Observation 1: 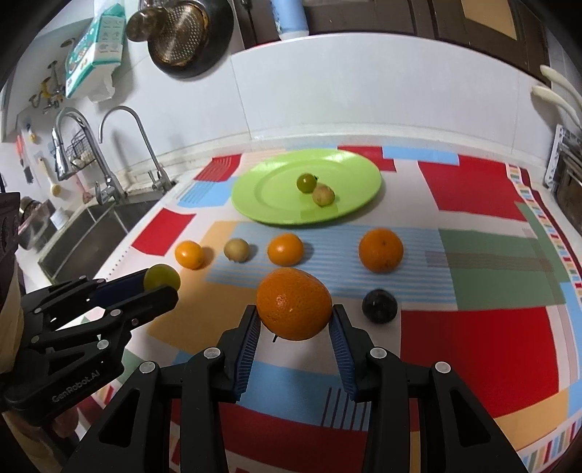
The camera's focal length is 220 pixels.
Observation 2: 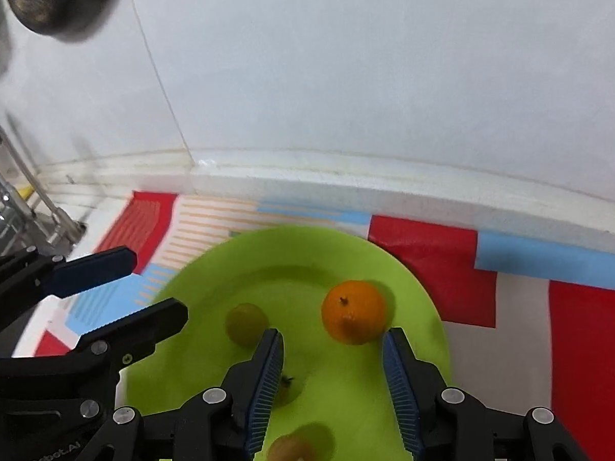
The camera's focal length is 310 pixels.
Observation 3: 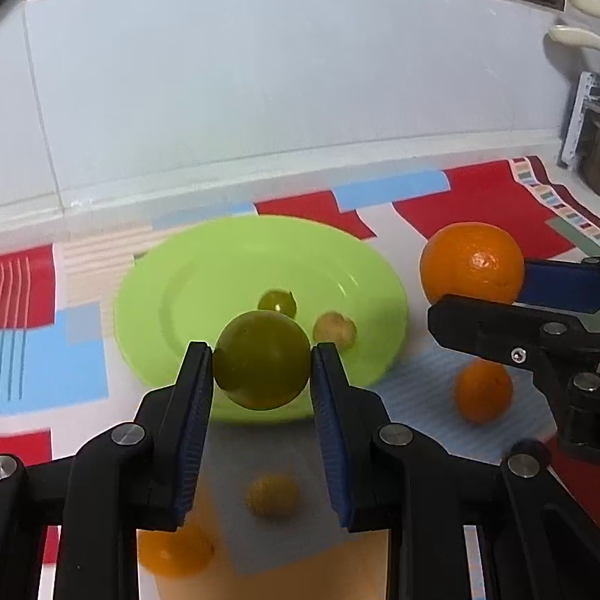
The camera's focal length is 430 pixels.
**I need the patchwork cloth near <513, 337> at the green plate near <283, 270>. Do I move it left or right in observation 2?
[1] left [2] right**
1

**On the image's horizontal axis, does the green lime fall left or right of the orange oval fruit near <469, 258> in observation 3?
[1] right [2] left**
2

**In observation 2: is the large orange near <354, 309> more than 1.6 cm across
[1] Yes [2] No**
1

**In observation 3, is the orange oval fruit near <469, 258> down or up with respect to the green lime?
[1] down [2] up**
2

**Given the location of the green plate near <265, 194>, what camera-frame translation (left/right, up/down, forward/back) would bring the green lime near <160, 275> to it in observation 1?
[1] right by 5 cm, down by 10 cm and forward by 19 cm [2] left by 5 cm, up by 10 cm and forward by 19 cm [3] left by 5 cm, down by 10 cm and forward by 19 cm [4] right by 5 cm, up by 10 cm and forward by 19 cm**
4

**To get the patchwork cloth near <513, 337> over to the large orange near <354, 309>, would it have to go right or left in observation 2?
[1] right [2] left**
2

